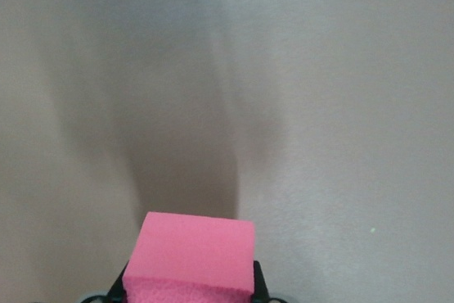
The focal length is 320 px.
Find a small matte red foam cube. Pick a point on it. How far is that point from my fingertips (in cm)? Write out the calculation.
Where the fingertips would meet: pixel (193, 287), depth ≈ 16.4 cm
Small matte red foam cube: pixel (188, 291), depth ≈ 12.9 cm
Ahead = object depth - fingertip depth = 12.9 - 16.4 = -3.5 cm
Right of the fingertips ≈ 0.0 cm
Down from the fingertips ≈ -1.2 cm
Straight-line distance = sqrt(ahead^2 + right^2 + down^2) = sqrt((-3.5)^2 + 0.0^2 + (-1.2)^2) = 3.7 cm
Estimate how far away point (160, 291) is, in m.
0.13
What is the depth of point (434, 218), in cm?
20.2
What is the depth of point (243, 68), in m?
0.20
